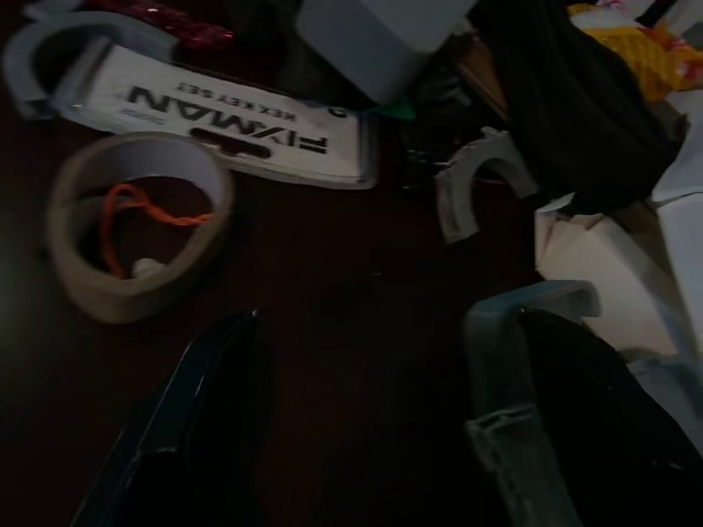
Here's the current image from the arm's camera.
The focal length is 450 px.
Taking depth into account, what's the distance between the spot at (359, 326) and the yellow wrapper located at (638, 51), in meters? 0.23
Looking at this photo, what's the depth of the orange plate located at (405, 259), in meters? Not visible
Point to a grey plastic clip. (456, 193)
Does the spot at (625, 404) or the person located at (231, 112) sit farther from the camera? Person not found
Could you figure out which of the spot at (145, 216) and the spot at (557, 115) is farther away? spot at (557, 115)
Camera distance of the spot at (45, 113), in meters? 0.14
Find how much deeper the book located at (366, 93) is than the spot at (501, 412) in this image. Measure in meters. No book visible
